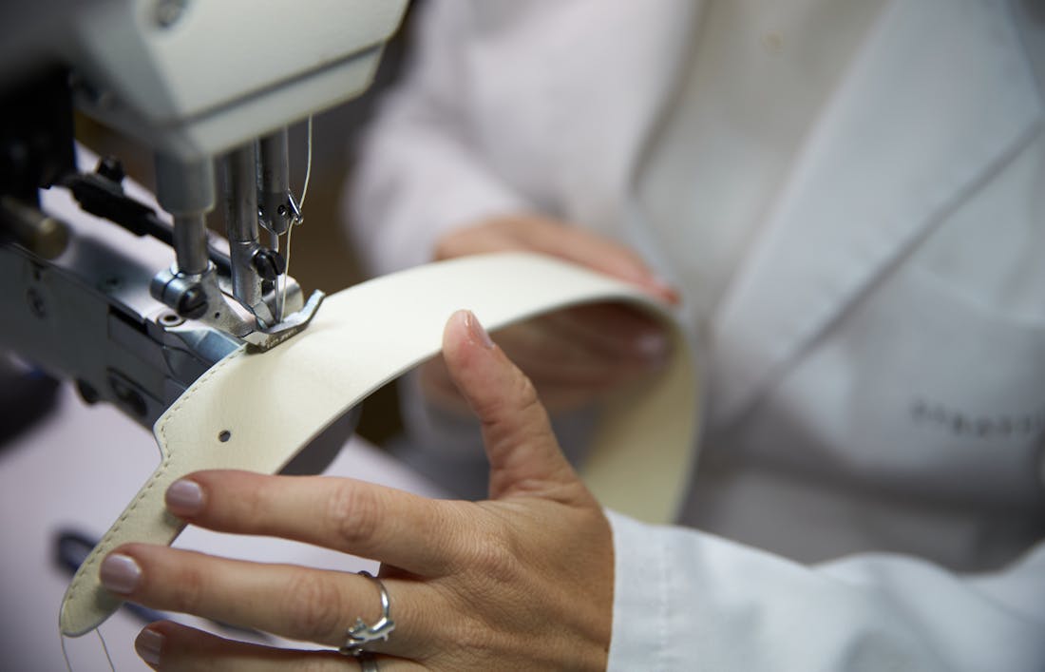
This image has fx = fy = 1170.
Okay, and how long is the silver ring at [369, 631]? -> 0.8 inches
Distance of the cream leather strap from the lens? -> 12.4 inches
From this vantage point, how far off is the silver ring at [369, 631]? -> 11.2 inches
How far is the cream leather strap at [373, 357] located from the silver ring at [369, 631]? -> 2.9 inches
